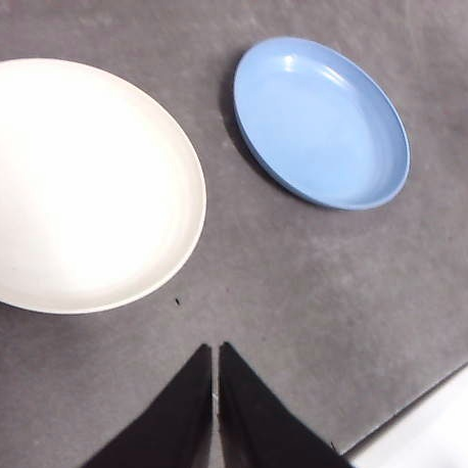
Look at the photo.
need to line up on the blue plate at (323, 128), how much each way
(in centimeters)
10.9 right; 1.7 up
Along the approach axis only, how far from the fingertips to the blue plate at (323, 128)? (in centimeters)
38.5
Guess how far the white plate at (52, 184) is from the lens. (in centimeters)
34.0
Looking at the image, does the white plate at (52, 184) sit to the right of the end effector?
No
